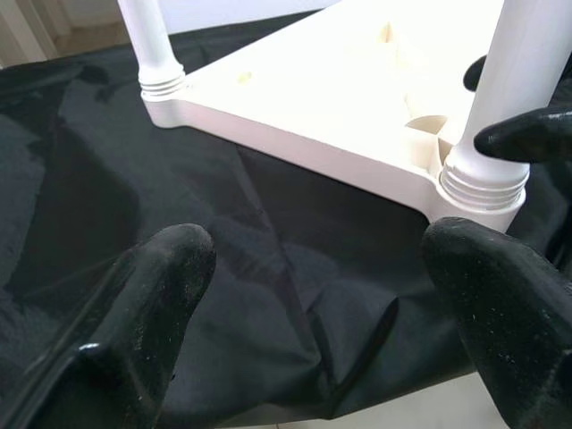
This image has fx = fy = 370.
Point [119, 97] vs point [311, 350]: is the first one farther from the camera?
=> yes
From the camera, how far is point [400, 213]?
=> roughly 23 centimetres
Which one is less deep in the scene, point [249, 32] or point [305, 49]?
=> point [305, 49]
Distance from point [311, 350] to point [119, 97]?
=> roughly 34 centimetres
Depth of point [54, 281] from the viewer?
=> roughly 20 centimetres
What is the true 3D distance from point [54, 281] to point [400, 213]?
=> roughly 21 centimetres
